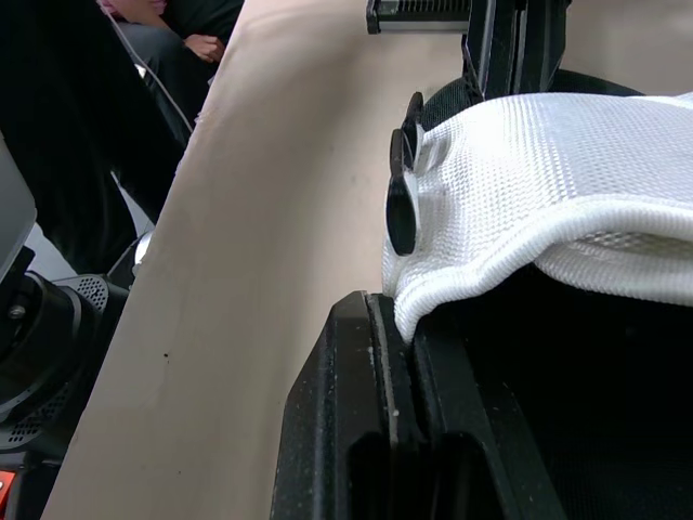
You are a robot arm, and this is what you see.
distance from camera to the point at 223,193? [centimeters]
About 19cm.

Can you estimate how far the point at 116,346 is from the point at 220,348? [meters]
The distance is about 0.04m.

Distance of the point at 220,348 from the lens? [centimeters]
It's roughly 14cm from the lens.

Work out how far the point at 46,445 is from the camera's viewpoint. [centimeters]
I'd estimate 26cm.

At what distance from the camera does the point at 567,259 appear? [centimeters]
The point at 567,259 sits about 6cm away.

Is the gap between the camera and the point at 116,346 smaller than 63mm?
no

